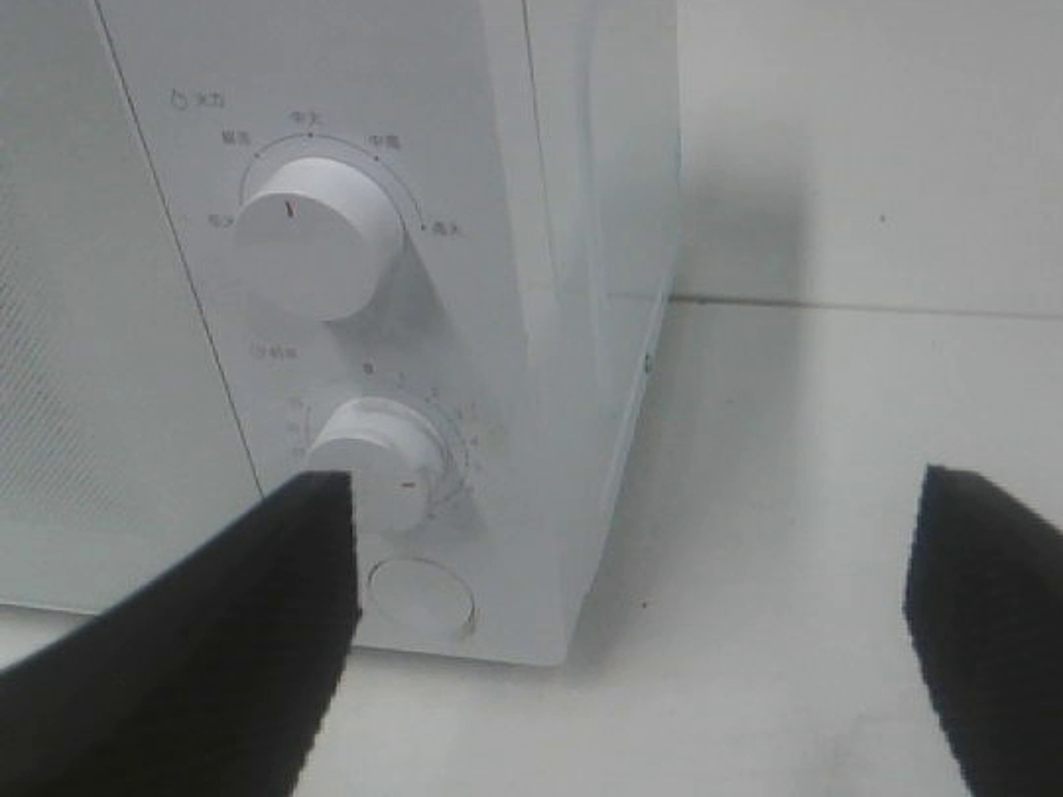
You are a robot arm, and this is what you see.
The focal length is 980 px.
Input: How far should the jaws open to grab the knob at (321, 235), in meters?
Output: Best guess: 0.035 m.
